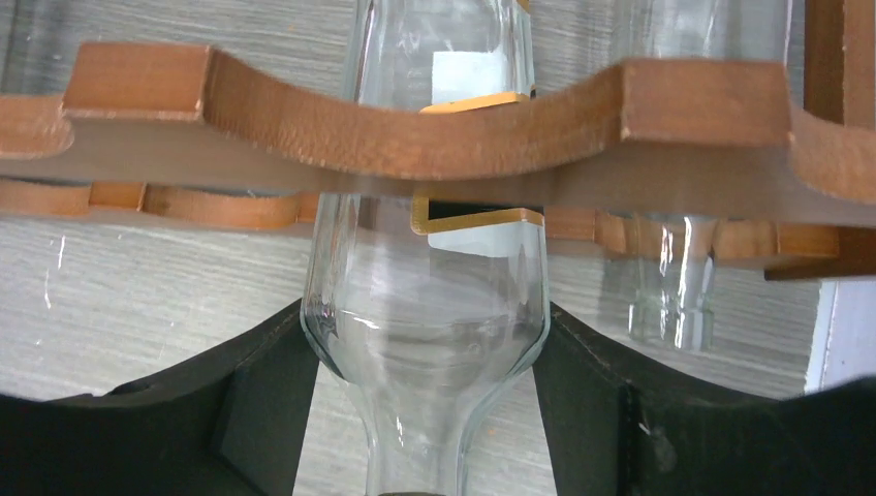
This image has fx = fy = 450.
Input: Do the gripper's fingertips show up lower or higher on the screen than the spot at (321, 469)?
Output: higher
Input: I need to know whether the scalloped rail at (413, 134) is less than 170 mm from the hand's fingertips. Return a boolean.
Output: true
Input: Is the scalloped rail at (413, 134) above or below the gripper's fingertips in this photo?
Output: above
